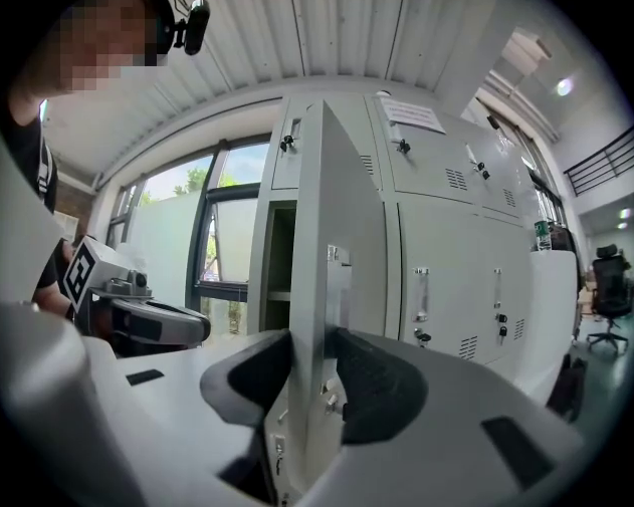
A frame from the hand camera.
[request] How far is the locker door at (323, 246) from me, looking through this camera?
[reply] 4.0 inches
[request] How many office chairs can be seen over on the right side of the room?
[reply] There is one office chair on the right side of the room.
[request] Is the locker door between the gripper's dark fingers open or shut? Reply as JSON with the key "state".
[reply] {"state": "open"}
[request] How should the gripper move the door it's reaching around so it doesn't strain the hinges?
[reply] Hold it lightly by its free edge and swing it slowly along its hinge arc, without pulling or twisting it sideways.
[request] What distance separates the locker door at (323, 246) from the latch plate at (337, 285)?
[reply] 1.2 inches
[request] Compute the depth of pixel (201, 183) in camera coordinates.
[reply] 50.0 inches
